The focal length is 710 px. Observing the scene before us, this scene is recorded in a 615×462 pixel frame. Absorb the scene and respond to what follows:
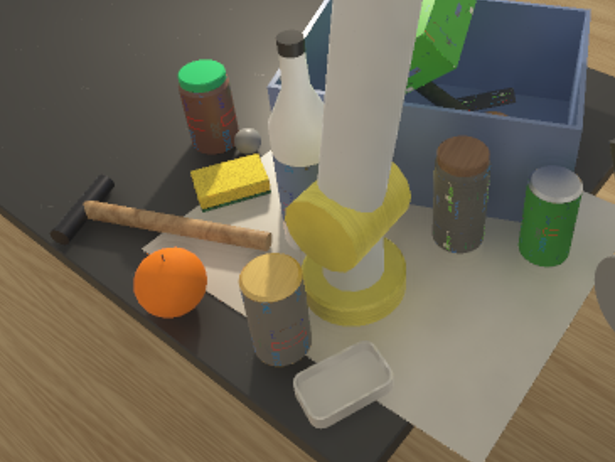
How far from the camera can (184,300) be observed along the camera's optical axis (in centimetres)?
85.7

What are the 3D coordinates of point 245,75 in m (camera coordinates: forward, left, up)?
(1.250, 0.108, 0.272)

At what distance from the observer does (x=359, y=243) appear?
0.752 m

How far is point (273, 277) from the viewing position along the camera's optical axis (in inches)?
30.04

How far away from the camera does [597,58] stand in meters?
2.651

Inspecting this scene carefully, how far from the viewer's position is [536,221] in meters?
0.836

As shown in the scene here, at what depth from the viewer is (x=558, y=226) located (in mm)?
827

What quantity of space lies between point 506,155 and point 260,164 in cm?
35.6

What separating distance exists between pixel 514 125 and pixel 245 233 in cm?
37.0

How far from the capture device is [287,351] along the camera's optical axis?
31.89 inches

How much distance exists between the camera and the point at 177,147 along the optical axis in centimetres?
112.6

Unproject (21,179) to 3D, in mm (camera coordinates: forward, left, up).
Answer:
(1106, 410, 79)

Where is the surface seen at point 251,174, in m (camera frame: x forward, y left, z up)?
(1.022, 0.077, 0.080)

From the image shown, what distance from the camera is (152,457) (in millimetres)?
1725
